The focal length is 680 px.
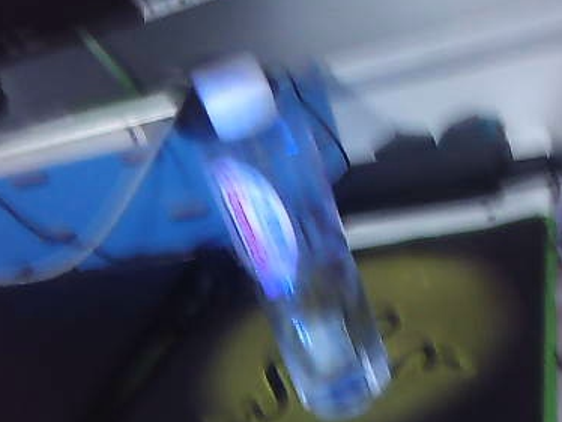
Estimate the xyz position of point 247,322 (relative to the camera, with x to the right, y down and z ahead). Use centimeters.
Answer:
(-2.5, 8.3, 51.0)

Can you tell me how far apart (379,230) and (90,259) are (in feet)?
0.969

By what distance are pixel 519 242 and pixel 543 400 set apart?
0.159 meters

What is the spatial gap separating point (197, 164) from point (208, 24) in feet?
0.871

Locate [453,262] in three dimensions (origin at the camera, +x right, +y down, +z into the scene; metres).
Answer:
(0.123, 0.036, 0.478)

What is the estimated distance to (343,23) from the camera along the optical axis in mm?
766

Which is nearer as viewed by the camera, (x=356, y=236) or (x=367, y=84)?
(x=356, y=236)

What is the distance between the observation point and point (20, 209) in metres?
0.694

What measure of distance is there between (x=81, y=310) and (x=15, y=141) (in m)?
0.248

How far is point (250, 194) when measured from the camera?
324mm

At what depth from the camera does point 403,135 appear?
693mm

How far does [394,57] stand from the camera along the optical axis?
73.0 centimetres

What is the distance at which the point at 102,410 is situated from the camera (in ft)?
1.458

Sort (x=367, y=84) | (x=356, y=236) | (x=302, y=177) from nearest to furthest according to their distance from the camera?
(x=302, y=177) < (x=356, y=236) < (x=367, y=84)

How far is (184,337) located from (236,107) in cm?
24.9

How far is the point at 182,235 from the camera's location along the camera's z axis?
25.30 inches

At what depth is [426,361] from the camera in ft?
1.277

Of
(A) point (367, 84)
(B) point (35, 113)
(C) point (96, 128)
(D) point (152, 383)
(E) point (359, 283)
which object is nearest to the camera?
(E) point (359, 283)

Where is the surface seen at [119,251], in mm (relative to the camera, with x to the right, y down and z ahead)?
(-155, 40, 675)

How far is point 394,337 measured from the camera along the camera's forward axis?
0.423 meters

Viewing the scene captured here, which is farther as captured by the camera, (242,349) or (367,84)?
(367,84)

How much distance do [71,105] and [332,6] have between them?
1.092 ft

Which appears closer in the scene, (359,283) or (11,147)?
(359,283)
